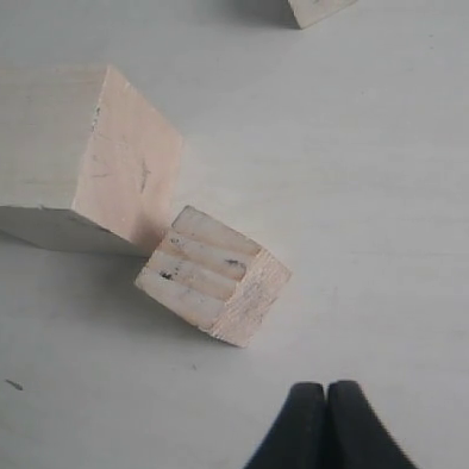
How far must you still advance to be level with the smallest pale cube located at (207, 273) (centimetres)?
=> 16.5
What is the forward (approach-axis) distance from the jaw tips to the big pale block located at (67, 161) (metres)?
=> 0.186
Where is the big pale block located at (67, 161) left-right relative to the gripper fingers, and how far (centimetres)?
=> 12.1 to the left
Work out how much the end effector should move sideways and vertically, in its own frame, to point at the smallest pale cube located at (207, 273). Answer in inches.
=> 2.1 to the left, then 1.2 down
